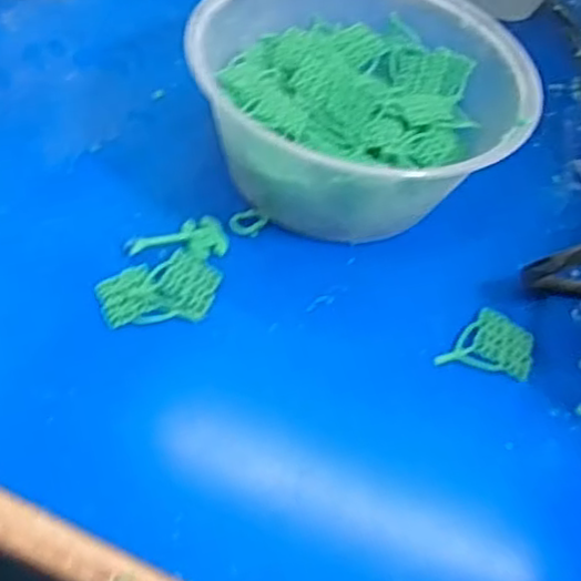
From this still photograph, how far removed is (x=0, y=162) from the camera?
386 mm

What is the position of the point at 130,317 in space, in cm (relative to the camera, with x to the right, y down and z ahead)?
(-7.3, 1.0, 34.3)

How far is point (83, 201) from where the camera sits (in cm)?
38.2

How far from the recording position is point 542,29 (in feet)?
1.710

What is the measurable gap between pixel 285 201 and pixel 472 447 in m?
0.133

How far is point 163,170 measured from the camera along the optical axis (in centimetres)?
40.2

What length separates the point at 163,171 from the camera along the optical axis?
0.401 meters

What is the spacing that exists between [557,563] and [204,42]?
26.3 cm

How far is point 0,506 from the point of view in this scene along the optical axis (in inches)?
11.53

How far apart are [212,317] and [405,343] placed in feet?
0.289

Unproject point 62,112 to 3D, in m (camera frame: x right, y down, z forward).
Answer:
(-0.131, -0.102, 0.414)

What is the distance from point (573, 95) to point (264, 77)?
0.725ft

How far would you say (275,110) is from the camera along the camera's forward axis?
0.372m

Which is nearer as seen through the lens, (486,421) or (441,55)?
(486,421)

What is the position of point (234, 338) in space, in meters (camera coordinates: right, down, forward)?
(-0.027, 0.019, 0.350)

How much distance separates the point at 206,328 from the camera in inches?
13.75

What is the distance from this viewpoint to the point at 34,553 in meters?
0.288

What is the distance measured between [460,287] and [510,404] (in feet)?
0.193
